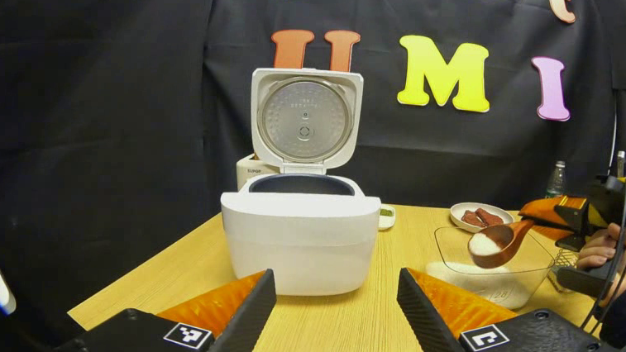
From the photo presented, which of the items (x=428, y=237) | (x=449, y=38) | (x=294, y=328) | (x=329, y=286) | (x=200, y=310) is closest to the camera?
(x=200, y=310)

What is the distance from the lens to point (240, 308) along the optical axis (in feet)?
0.334

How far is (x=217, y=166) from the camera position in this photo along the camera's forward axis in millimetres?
934

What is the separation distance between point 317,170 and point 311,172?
0.042 ft

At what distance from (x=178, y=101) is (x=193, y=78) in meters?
0.111

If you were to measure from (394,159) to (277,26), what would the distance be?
2.200ft

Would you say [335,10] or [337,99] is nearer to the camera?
[337,99]

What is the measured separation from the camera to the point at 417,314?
0.106m

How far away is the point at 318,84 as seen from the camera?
0.482 meters

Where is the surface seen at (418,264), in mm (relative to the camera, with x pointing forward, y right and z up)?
(454, 196, -197)

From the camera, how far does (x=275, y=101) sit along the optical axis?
19.59 inches

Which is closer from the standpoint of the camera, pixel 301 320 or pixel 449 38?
pixel 301 320

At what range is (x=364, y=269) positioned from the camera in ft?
1.164

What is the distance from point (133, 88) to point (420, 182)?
98.4cm

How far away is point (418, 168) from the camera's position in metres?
0.832

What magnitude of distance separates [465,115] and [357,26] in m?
0.508

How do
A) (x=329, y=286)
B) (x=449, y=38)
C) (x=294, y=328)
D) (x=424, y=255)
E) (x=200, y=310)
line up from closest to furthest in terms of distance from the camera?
(x=200, y=310)
(x=294, y=328)
(x=329, y=286)
(x=424, y=255)
(x=449, y=38)

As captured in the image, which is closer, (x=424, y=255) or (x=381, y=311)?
(x=381, y=311)

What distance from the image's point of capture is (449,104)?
2.492 feet

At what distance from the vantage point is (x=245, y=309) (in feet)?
0.336

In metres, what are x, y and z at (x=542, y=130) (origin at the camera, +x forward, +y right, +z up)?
(0.663, 0.814, 0.175)

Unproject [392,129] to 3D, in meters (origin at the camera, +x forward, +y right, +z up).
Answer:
(0.820, 0.257, 0.173)

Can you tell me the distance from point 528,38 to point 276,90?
0.946m
